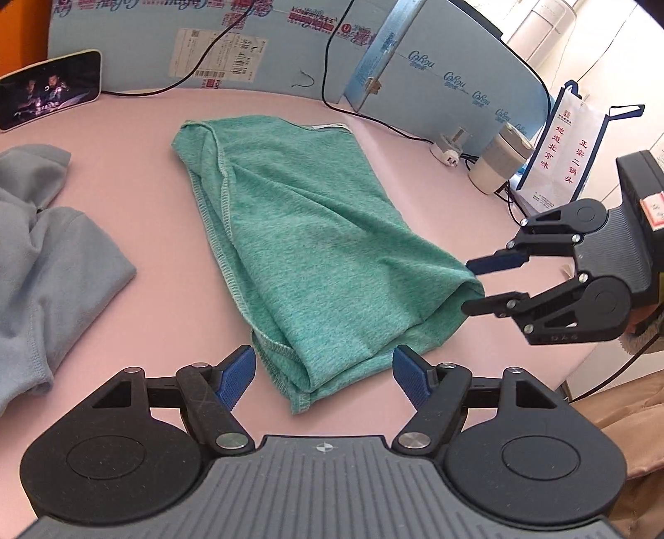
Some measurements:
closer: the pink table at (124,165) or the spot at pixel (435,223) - the pink table at (124,165)
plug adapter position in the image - (449,154)
